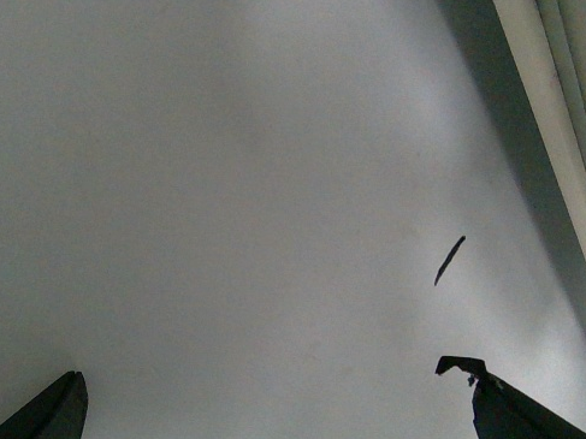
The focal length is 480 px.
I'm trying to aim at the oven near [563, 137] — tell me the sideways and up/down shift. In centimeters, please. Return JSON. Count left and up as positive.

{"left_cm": -8.9, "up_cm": 3.5}

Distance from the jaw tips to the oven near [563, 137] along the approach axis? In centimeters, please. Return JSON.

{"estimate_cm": 6.1}

